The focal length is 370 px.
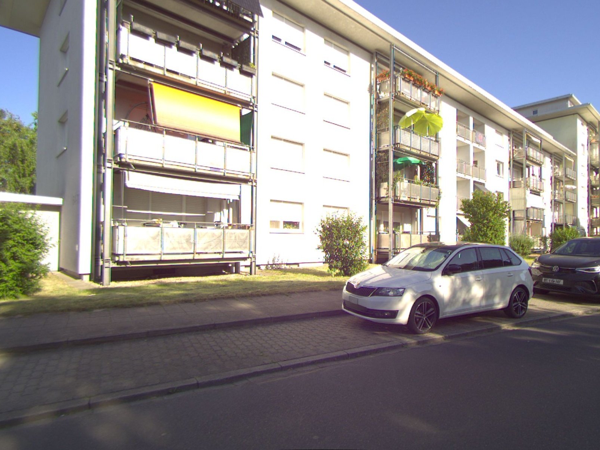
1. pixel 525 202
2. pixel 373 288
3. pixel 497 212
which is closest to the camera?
pixel 373 288

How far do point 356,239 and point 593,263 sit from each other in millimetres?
6987

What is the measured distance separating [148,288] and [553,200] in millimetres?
52590

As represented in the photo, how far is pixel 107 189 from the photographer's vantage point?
11062 mm

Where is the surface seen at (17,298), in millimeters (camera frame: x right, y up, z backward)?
(-5520, -1388, -7631)

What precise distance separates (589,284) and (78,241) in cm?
1420

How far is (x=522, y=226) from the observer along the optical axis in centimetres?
3332

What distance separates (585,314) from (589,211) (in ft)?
188

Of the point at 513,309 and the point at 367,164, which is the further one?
the point at 367,164

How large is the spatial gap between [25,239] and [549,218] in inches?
1983

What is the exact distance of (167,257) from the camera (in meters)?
12.1

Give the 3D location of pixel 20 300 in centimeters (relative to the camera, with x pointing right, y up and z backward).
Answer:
(-526, -138, -734)

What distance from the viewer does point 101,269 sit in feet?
41.4

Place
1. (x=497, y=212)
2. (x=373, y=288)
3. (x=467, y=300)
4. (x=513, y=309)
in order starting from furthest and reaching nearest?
(x=497, y=212) > (x=513, y=309) > (x=467, y=300) > (x=373, y=288)

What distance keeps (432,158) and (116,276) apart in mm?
18521

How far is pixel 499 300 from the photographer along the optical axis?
6.90m

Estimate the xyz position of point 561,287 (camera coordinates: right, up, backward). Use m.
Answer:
(6.68, -1.54, -8.97)

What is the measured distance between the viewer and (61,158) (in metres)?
14.1

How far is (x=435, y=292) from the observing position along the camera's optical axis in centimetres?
609

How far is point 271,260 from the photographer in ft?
54.1

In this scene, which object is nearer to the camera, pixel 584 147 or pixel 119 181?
pixel 119 181

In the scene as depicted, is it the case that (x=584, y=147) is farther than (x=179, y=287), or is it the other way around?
(x=584, y=147)

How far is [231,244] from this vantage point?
13.2m
